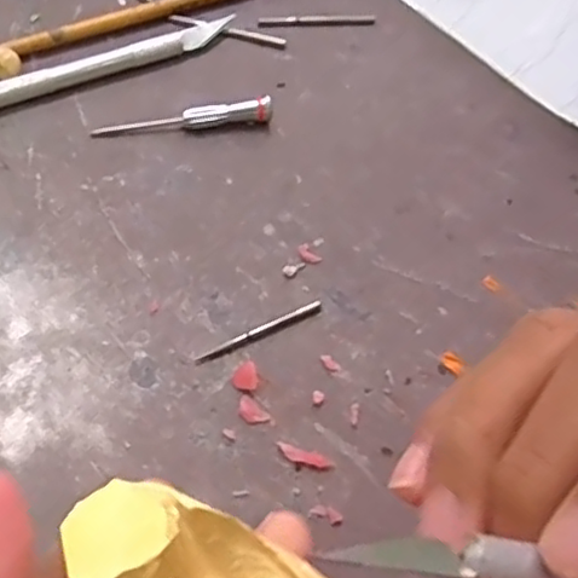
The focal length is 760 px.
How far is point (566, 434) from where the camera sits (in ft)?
0.430

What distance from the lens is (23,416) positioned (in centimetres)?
19.7

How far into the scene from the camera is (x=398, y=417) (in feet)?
0.714

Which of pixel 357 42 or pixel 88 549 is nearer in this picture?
pixel 88 549

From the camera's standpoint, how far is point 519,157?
0.273 meters

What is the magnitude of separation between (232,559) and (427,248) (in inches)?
5.56

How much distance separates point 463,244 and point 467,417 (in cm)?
11.4

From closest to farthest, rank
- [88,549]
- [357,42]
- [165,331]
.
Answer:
[88,549] < [165,331] < [357,42]

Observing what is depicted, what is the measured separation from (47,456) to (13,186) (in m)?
0.088

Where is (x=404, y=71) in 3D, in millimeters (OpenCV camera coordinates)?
(40, -78, 283)

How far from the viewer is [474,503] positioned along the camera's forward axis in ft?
0.454

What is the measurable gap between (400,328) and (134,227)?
85mm

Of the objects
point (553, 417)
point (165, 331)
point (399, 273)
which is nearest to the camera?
point (553, 417)

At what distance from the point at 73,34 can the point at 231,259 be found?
0.340ft

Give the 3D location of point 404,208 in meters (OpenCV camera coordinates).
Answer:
(0.036, -0.026, 0.253)

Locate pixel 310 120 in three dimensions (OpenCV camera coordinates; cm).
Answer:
(0.7, -5.8, 26.4)

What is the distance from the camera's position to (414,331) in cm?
23.2

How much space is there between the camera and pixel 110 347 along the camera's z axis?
21.1 cm

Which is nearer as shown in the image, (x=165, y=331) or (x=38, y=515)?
(x=38, y=515)

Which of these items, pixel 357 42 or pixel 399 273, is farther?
pixel 357 42

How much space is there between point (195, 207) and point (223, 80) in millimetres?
55

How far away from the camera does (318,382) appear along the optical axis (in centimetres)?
21.8

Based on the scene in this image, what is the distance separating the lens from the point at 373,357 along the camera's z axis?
225 millimetres
